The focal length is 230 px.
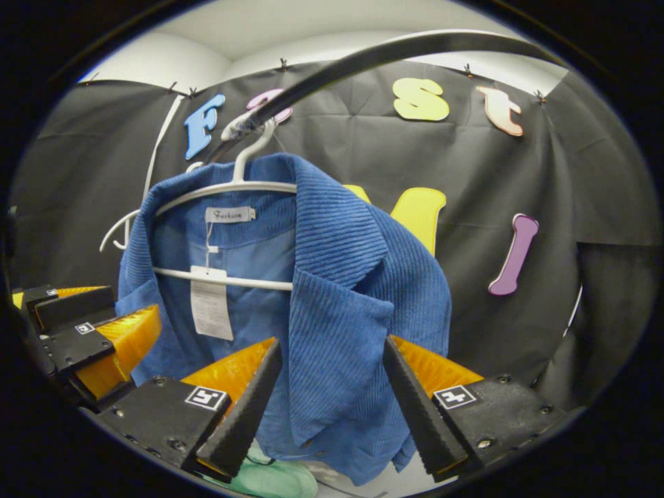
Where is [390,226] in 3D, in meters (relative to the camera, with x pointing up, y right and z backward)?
(0.019, 0.043, -0.159)

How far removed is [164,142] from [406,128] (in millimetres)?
906

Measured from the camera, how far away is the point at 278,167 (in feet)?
0.606

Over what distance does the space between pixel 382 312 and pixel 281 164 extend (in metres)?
0.164

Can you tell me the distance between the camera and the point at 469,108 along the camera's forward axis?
21.66 inches

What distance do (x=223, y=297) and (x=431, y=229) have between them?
1.788ft

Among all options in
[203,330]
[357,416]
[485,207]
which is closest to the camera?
[357,416]

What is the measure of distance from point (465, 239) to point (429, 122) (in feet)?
1.502

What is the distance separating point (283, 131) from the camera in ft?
2.052

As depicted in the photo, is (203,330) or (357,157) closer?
(203,330)

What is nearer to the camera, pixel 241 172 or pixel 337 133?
pixel 241 172

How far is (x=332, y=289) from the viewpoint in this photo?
0.159m

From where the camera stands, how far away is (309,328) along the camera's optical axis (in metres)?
0.162

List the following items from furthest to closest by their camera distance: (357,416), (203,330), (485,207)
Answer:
(485,207) → (203,330) → (357,416)

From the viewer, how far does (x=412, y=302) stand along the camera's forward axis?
15.5 centimetres

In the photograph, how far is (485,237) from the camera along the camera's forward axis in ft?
1.803

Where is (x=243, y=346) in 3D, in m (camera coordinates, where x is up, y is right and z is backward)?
(-0.127, -0.102, -0.220)

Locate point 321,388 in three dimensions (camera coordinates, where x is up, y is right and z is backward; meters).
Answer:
(-0.138, -0.009, -0.159)

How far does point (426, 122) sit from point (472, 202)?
1.128 feet

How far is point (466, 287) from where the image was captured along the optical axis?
56.6 cm

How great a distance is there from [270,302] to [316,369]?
0.087 metres

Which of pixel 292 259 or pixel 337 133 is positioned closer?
pixel 292 259

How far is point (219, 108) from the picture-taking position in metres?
0.616
